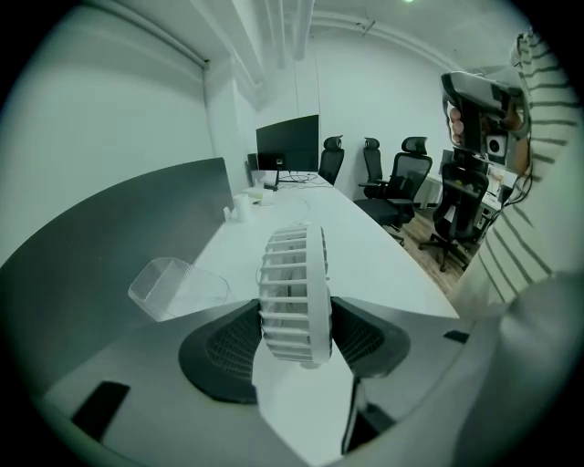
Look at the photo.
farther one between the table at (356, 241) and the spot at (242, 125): spot at (242, 125)
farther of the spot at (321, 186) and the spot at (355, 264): spot at (321, 186)
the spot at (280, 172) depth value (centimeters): 136.9
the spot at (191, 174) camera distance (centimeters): 31.3
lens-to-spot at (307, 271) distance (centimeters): 7.7
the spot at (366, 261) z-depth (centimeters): 31.1
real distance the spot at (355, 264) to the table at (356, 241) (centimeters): 9.8
